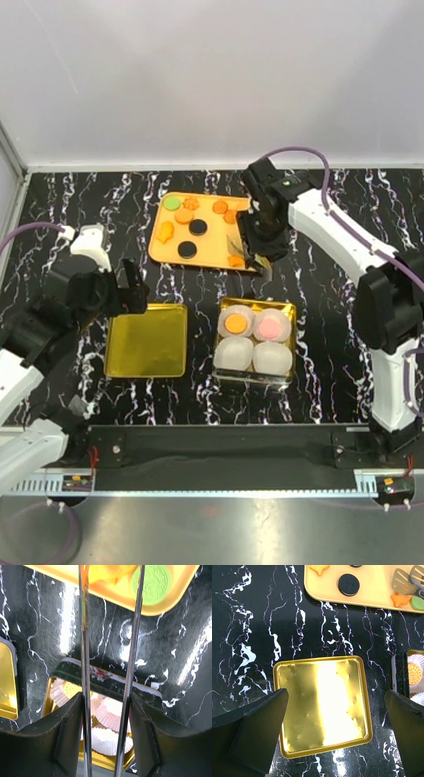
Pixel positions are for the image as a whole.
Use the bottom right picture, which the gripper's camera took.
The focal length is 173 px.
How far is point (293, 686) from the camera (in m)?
0.326
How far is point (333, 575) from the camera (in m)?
0.368
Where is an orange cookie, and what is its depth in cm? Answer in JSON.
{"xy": [401, 599], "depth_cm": 38.7}
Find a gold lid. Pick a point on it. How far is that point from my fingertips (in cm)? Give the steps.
Where the fingertips would meet: at (336, 695), depth: about 14.9 cm
Gold lid: at (323, 706), depth: about 33.5 cm
Ahead = object depth - fingertip depth = 33.5 - 14.9 = 18.6 cm
Right of the fingertips: about -2.9 cm
Down from the fingertips: about 4.7 cm
Distance = sqrt(ahead^2 + right^2 + down^2) = sqrt(18.6^2 + (-2.9)^2 + 4.7^2) = 19.4 cm
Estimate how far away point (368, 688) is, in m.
0.362
